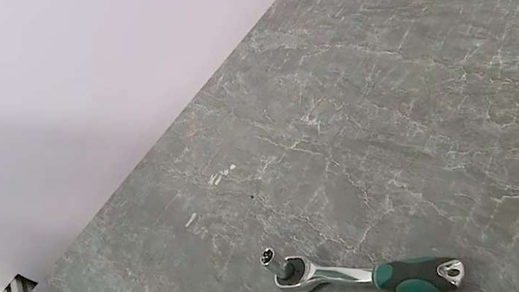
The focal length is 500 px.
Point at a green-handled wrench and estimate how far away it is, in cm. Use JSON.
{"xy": [416, 277], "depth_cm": 33.3}
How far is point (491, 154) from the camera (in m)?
0.37
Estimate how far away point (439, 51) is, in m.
0.45
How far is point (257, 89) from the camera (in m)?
0.58
